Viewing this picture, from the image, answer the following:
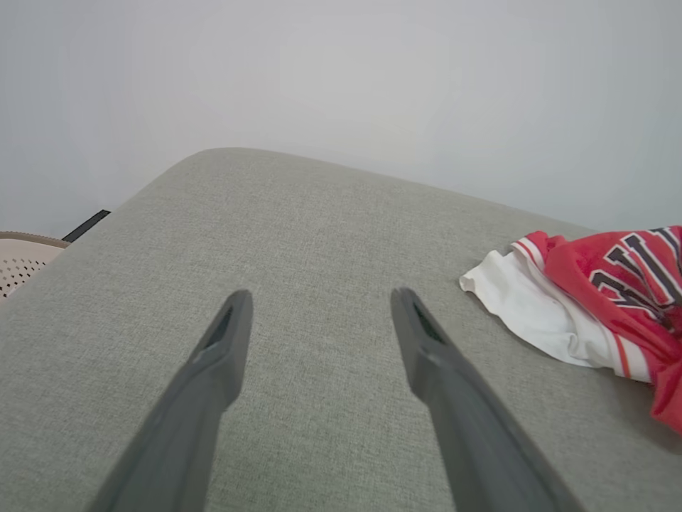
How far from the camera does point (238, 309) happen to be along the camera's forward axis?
91 mm

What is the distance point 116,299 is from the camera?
0.242 meters

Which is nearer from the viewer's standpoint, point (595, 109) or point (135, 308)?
point (135, 308)

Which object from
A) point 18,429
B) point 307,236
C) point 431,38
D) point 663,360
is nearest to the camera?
point 18,429

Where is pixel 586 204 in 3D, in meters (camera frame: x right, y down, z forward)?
(0.414, -0.087, 0.601)

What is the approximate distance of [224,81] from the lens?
539 mm

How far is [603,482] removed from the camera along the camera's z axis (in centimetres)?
20.0

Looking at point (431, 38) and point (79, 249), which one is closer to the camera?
point (79, 249)

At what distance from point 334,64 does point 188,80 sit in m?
0.239

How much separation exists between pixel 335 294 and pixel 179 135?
50.6cm

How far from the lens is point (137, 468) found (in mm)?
54

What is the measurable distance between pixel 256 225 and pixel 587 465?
0.294 metres

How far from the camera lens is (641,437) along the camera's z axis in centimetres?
22.1

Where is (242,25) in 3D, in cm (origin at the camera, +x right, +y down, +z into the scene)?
(-14.3, -33.5, 48.6)

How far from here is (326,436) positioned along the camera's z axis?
0.199m

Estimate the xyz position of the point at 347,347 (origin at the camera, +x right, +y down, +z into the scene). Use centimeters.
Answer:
(0.4, 6.1, 23.8)

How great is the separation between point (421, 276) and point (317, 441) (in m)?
0.156

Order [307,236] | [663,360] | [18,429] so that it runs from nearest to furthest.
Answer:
[18,429] → [663,360] → [307,236]

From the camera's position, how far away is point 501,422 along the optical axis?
2.52 inches

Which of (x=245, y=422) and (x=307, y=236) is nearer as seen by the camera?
(x=245, y=422)

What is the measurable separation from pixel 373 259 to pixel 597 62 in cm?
45.1

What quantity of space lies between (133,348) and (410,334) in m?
0.204

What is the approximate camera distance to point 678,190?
56.7 cm
